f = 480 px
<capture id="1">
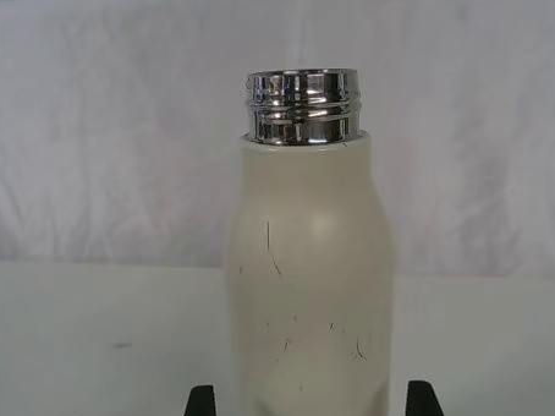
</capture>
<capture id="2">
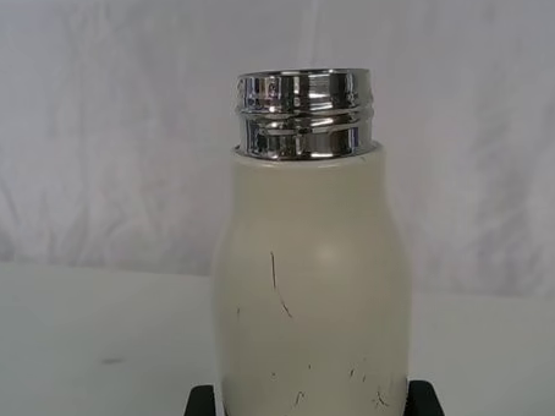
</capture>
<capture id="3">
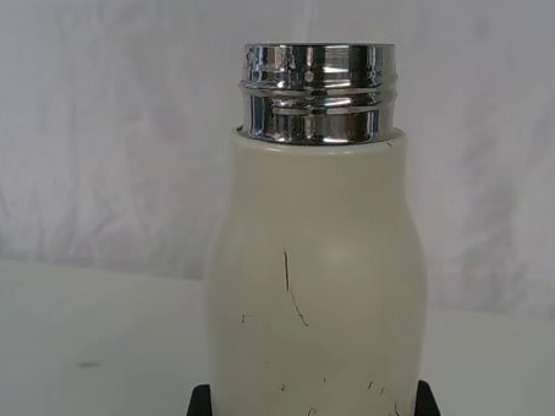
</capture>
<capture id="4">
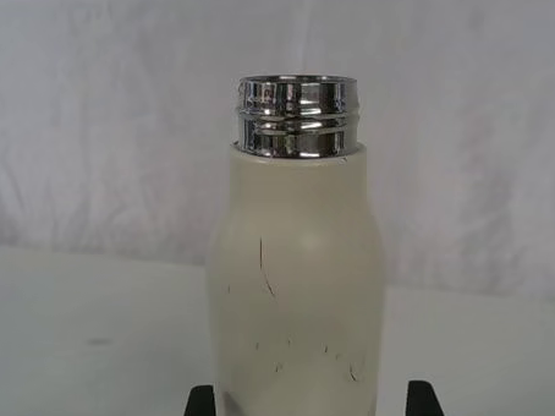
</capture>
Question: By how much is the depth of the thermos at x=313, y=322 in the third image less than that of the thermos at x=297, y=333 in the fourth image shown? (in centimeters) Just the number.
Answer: 2.8

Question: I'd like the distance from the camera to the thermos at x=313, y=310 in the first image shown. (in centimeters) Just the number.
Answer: 16.3

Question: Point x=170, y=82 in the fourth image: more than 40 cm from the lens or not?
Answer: Yes.

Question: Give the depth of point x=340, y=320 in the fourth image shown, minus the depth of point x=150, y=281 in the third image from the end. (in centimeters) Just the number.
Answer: -37.3

